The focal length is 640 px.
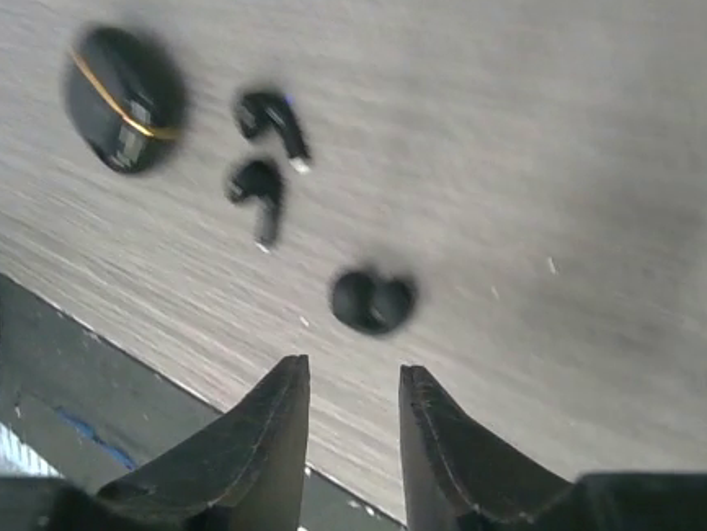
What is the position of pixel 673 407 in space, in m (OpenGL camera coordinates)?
(0.082, -0.036, -0.160)

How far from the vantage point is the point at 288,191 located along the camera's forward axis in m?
0.221

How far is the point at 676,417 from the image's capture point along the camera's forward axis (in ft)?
0.523

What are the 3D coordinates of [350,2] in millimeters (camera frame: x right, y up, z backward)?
(-1, 77, -193)

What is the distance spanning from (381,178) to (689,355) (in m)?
0.099

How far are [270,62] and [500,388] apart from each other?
5.05 inches

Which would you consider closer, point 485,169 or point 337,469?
point 485,169

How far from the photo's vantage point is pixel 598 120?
158 millimetres

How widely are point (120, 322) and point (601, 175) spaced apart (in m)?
0.224

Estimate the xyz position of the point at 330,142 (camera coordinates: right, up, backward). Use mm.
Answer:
(-7, 39, -207)

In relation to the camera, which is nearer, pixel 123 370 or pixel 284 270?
pixel 284 270

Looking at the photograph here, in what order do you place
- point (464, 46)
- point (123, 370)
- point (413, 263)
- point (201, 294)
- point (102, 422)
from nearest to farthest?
point (464, 46), point (413, 263), point (201, 294), point (123, 370), point (102, 422)

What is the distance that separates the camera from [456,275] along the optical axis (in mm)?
189

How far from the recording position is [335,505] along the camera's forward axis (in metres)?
0.238

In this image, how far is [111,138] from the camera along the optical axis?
0.777 feet

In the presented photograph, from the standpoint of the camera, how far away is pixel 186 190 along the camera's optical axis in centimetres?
25.2

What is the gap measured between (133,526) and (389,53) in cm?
16.9

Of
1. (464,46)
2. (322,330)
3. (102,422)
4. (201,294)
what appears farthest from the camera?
(102,422)

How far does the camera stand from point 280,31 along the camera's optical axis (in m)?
0.211

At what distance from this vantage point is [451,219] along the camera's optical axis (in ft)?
0.614

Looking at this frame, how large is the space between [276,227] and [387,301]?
5.4 centimetres

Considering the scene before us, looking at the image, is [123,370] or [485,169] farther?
[123,370]

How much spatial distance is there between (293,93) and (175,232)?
0.083 m
